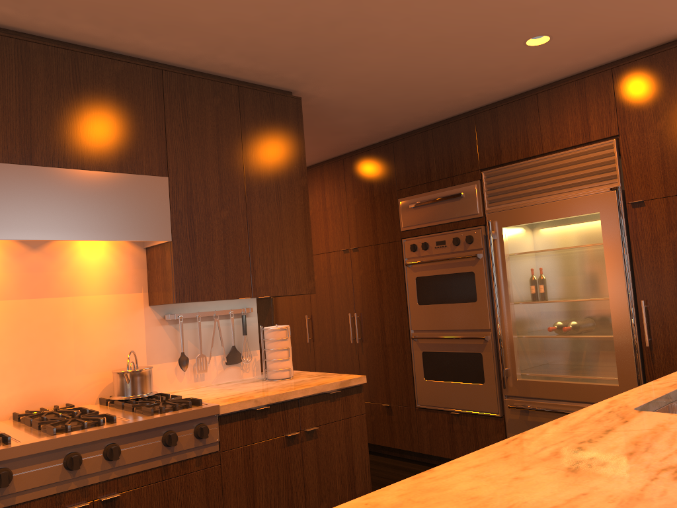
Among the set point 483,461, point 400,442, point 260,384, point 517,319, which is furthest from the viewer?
point 400,442

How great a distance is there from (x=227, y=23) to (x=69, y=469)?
1.93m

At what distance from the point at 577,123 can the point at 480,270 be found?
44.9 inches

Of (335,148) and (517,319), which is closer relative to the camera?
(517,319)

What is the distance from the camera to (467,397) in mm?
4159

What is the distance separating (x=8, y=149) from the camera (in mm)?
2426

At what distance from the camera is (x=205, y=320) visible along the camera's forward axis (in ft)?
10.8

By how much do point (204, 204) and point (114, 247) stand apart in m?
0.51

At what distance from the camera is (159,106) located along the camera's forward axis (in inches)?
114

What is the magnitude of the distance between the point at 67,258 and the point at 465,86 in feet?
8.22

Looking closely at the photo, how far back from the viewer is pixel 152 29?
2.61 meters

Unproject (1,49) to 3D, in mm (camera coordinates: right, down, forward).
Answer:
(-1406, -852, 2448)

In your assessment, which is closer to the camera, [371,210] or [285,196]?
[285,196]

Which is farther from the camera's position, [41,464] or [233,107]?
[233,107]

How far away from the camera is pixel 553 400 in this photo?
3.70m

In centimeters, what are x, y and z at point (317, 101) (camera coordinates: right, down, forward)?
(-14, -97, 373)

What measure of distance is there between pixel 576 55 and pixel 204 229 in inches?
89.4

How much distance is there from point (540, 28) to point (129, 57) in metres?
2.03

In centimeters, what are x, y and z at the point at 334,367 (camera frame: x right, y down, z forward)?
(-3, 101, 523)

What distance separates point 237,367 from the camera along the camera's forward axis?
338 centimetres

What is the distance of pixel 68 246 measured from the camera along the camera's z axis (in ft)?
9.30

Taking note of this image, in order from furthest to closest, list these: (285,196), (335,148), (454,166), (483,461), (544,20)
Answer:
(335,148) → (454,166) → (285,196) → (544,20) → (483,461)

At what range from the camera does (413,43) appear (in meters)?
2.98
